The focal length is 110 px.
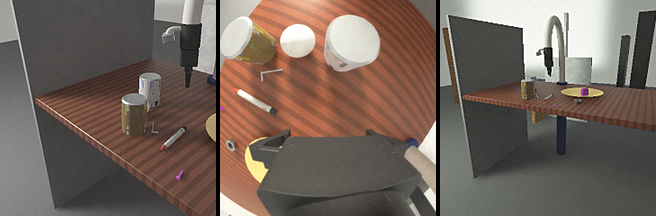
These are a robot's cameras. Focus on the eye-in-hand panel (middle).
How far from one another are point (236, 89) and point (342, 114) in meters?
0.28

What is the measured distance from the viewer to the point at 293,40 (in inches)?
5.91

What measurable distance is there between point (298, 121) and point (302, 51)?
0.15 metres

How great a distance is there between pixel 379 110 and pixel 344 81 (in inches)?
4.45

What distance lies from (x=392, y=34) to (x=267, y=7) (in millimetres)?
335

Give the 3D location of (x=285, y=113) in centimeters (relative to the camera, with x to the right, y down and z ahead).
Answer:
(-9.9, 1.3, 24.6)

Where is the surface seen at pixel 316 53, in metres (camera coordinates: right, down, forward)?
(-0.023, -0.118, 0.217)

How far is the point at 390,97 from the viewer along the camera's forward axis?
0.25m

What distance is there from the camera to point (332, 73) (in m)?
0.23

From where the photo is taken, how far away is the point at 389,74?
23.8 centimetres

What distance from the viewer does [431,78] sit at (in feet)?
0.81

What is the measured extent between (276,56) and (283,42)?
69mm

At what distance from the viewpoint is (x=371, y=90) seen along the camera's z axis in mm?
245

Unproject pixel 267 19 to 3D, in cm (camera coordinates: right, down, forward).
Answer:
(-14.4, -22.2, 18.2)

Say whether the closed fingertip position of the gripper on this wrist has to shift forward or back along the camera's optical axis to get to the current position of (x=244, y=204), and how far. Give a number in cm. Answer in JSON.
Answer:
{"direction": "forward", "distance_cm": 24.5}

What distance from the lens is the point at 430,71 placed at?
0.789 ft

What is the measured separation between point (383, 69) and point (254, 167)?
0.47m

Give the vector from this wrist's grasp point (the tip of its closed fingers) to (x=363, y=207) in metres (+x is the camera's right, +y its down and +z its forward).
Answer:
(0.008, -0.006, -0.118)

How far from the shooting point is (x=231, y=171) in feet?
0.97

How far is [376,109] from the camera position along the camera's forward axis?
0.26 meters

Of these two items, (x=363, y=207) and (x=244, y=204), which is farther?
(x=244, y=204)
